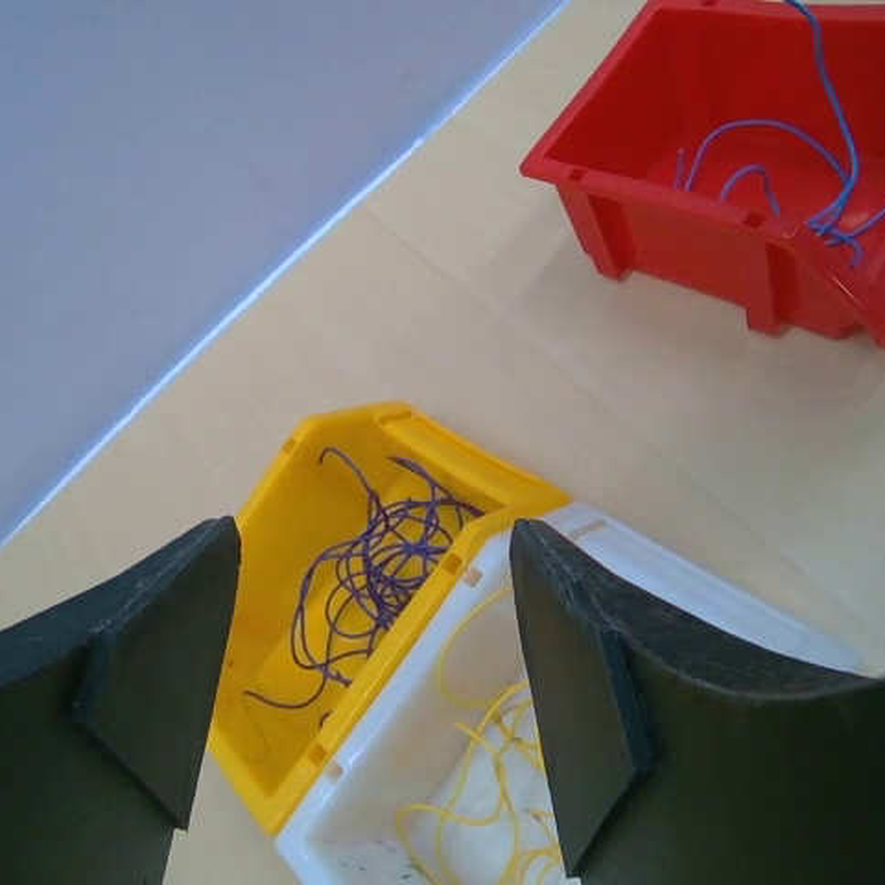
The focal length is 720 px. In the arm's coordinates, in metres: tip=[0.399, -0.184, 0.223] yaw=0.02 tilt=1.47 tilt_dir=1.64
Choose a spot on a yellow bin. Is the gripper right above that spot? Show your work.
Yellow bin: pixel (308, 506)
Spot straight below the gripper: (616, 721)
Offset right in the picture ≈ -0.124 m
Offset up in the picture ≈ 0.107 m
Picture right, in the arm's axes = (cos(yaw), sin(yaw)) = (cos(0.02), sin(0.02)) = (1.000, 0.020)
Picture up, in the arm's axes = (-sin(yaw), cos(yaw)) = (-0.020, 1.000)
Move = offset right × picture right + offset up × picture up = -0.124 × (1.000, 0.020) + 0.107 × (-0.020, 1.000) = (-0.126, 0.105) m
New position = tip + move = (0.399, -0.184) + (-0.126, 0.105) = (0.273, -0.079) m
Distance to move = √((-0.126)² + 0.105²) = 0.164 m
Lined up (within 0.02 m)? 0.164 ≥ 0.02, so no
